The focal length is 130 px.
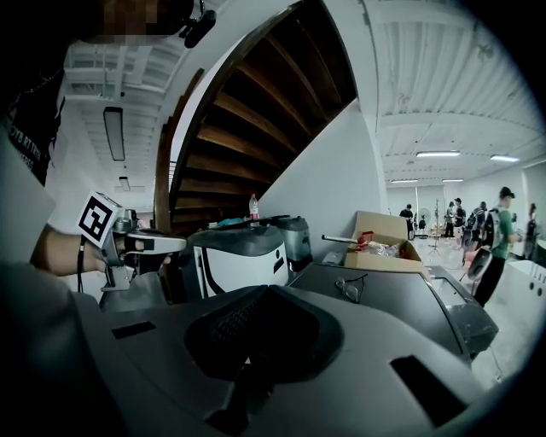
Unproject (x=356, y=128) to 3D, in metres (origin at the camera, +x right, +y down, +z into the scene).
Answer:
(1.000, -1.103, 1.186)

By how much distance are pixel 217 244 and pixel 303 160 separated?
1.49 metres

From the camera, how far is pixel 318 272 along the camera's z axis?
0.60m

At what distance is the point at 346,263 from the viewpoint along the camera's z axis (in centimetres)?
74.1

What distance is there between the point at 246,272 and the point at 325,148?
1.61m

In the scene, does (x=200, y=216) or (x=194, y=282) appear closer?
(x=194, y=282)

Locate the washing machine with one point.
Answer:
(401, 307)

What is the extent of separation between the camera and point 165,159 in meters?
1.08

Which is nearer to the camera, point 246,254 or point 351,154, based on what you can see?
point 246,254

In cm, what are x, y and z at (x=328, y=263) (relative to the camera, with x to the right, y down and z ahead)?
(50.6, 39.1, 109.2)

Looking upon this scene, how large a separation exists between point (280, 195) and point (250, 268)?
4.579ft

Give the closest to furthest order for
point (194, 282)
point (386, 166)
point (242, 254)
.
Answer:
point (242, 254) < point (194, 282) < point (386, 166)

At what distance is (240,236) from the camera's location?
61.6cm

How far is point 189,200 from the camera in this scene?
133.2 centimetres

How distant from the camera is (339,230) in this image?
1.47m

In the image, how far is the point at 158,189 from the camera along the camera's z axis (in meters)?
1.06

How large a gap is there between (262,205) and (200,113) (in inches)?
57.90

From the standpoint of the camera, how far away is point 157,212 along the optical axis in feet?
3.49
